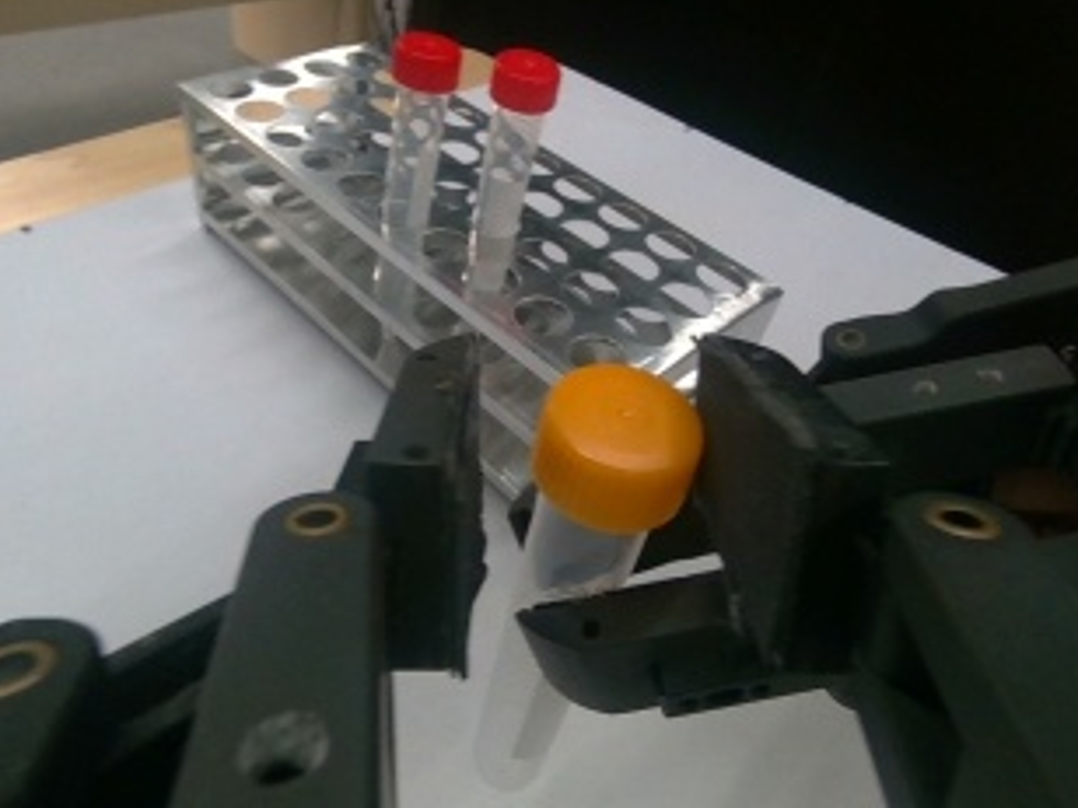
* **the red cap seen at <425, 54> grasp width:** 2.0 cm
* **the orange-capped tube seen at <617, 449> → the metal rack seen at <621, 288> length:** 17.1 cm
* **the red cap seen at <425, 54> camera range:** 22.6 cm
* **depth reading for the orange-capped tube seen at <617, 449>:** 9.3 cm
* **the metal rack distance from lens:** 25.7 cm
